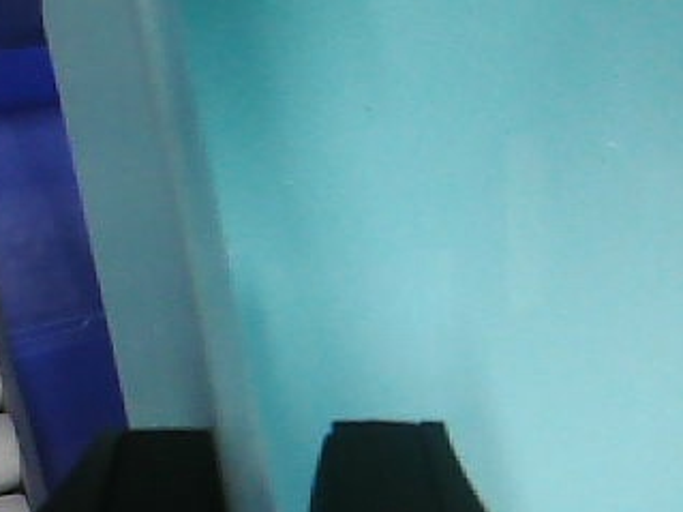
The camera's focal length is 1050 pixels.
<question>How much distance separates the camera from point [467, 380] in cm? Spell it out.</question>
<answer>Twenty-two centimetres</answer>
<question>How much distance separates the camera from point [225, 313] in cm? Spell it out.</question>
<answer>Twelve centimetres</answer>
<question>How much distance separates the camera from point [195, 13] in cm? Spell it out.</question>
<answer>Twenty-three centimetres</answer>
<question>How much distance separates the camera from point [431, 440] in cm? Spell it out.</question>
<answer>Ten centimetres</answer>
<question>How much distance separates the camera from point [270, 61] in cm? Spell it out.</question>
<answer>Twenty-three centimetres</answer>
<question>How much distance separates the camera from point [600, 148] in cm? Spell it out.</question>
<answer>Twenty-four centimetres</answer>
